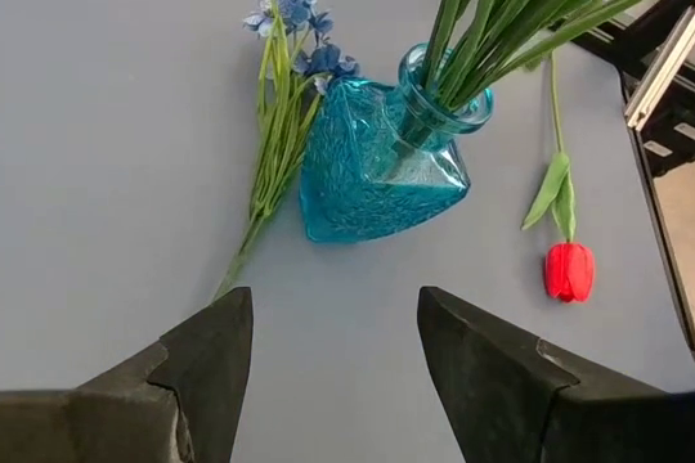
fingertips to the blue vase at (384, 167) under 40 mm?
No.
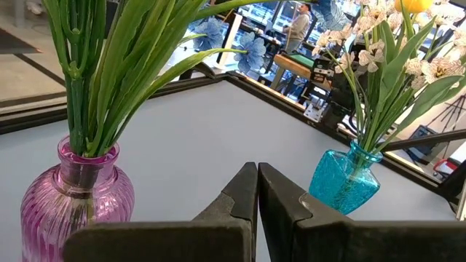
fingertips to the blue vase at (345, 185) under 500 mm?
Yes.
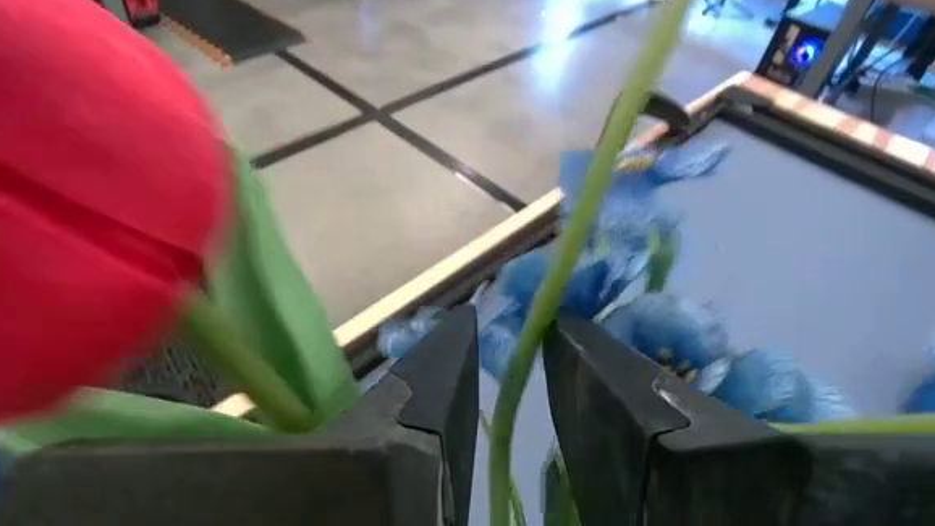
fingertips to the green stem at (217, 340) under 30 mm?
No.
